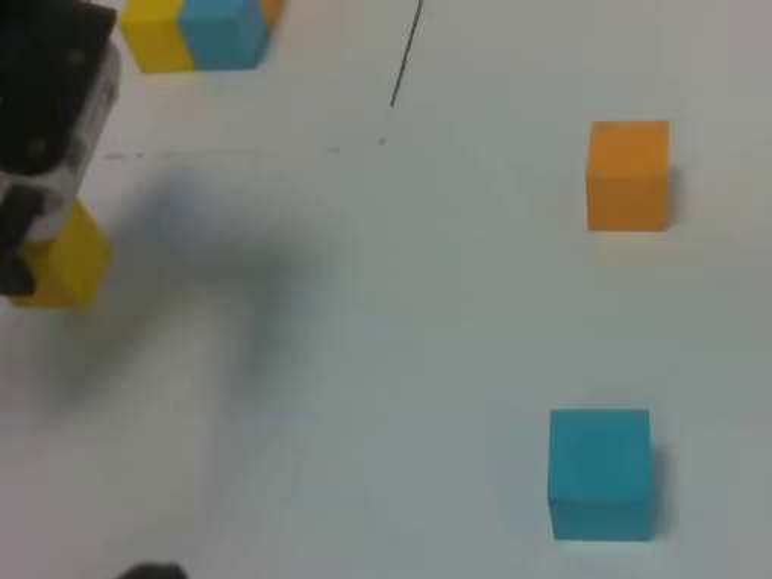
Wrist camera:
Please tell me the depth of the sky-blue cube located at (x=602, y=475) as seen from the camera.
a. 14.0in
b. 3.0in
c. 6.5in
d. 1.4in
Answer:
a
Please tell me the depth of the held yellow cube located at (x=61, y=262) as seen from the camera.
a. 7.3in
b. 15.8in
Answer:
b
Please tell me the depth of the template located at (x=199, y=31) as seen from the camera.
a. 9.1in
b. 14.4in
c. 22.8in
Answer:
c
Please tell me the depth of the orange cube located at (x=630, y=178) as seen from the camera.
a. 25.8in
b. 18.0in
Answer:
b
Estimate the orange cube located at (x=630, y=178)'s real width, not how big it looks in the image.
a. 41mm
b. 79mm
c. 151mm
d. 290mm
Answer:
a
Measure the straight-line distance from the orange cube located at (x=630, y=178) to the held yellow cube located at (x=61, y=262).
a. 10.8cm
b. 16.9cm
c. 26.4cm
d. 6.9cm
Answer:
c
